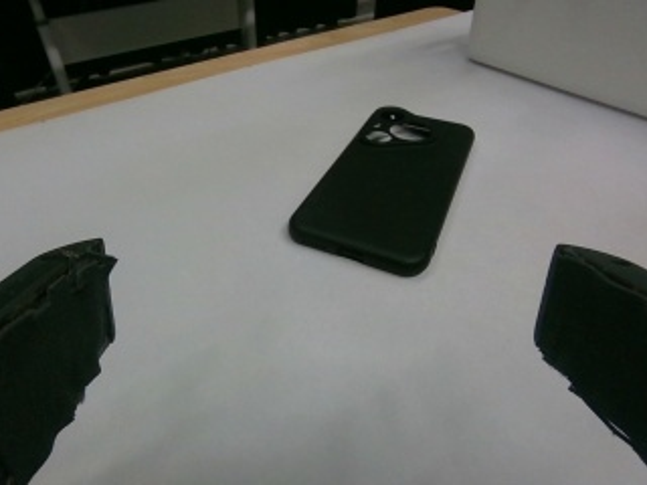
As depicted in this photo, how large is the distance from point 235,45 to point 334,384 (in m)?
2.205

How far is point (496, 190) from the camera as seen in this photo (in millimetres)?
286

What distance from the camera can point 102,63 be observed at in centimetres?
168.7

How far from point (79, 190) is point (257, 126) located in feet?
0.459

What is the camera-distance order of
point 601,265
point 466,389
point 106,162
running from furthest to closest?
point 106,162
point 466,389
point 601,265

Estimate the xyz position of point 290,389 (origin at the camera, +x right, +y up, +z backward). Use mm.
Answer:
(-14, -59, -175)

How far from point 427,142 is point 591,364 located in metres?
0.244

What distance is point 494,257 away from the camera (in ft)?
0.786

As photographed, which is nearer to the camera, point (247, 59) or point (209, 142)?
point (209, 142)

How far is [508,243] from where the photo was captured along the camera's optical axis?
24.9 centimetres

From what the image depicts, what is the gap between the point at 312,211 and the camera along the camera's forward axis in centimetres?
24.6

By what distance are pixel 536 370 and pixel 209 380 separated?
0.442 ft

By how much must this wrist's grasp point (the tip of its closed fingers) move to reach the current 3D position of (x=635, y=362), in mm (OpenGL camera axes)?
(51, -12, 39)

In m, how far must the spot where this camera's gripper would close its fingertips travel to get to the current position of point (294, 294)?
0.101

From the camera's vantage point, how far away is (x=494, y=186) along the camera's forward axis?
11.39 inches

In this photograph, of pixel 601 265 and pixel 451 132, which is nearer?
pixel 601 265

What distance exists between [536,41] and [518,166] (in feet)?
0.525

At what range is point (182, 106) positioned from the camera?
368 mm

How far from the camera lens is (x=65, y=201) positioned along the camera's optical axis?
0.855 feet

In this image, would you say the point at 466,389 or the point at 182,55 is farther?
the point at 182,55

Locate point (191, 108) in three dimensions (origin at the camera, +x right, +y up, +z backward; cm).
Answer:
(-11.3, 11.4, -36.3)

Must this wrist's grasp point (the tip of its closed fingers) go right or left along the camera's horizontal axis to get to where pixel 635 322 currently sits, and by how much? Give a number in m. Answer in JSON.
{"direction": "right", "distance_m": 0.051}

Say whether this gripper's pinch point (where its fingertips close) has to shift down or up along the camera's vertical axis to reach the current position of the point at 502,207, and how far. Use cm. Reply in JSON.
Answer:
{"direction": "up", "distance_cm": 2.9}

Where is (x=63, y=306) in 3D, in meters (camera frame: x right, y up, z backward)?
(-0.044, -0.011, -0.070)

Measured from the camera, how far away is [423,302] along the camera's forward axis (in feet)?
0.701

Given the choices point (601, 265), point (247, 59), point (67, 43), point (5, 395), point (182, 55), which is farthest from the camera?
point (182, 55)

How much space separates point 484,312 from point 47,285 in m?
0.188
